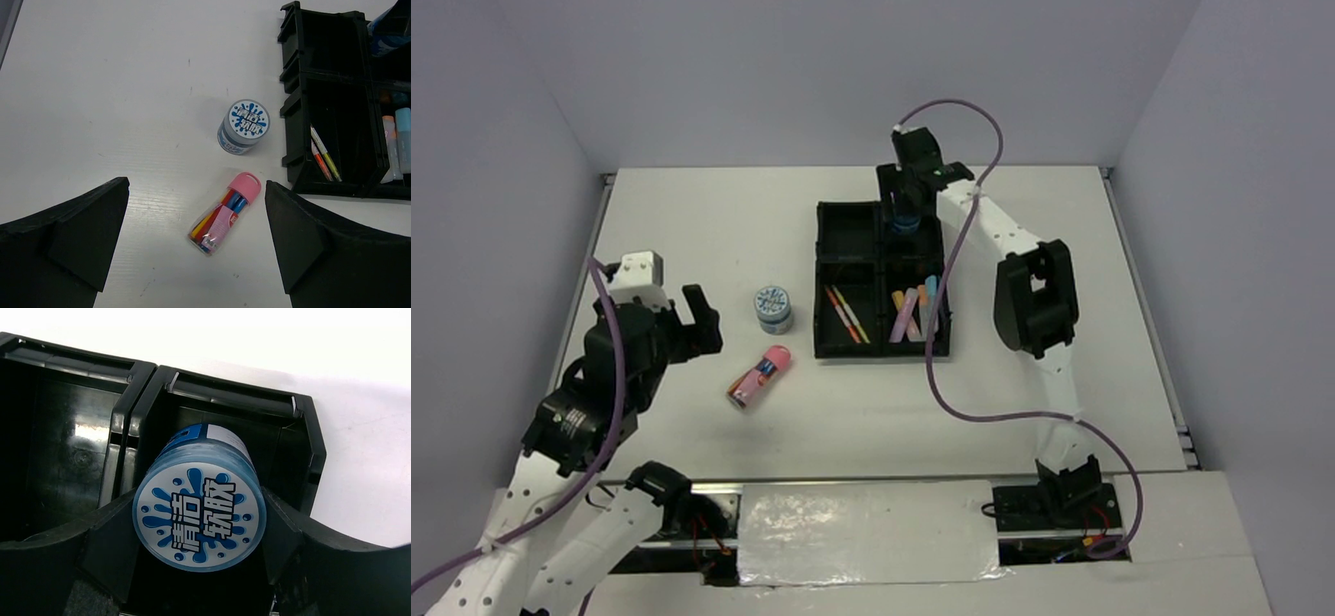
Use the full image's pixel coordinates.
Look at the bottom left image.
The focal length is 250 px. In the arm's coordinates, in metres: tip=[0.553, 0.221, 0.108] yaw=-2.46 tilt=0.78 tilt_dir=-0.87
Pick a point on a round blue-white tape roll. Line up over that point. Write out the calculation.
Round blue-white tape roll: pixel (199, 523)
Where the gripper would land: (201, 492)
Offset right in the image ≈ 0.002 m
Offset up in the image ≈ -0.008 m
Image right, in the arm's axes = (cos(yaw), sin(yaw)) = (cos(-2.46), sin(-2.46)) = (-0.777, -0.630)
Image up, in the arm's axes = (-sin(yaw), cos(yaw)) = (0.630, -0.777)
Move = offset right × image right + offset up × image up = 0.002 × (-0.777, -0.630) + (-0.008) × (0.630, -0.777) = (-0.007, 0.005) m
New position = tip + move = (0.553, 0.221) + (-0.007, 0.005) = (0.546, 0.226) m
Distance to move = √((-0.007)² + 0.005²) = 0.009 m
Lined up already (within 0.02 m)? 0.009 < 0.02, so yes
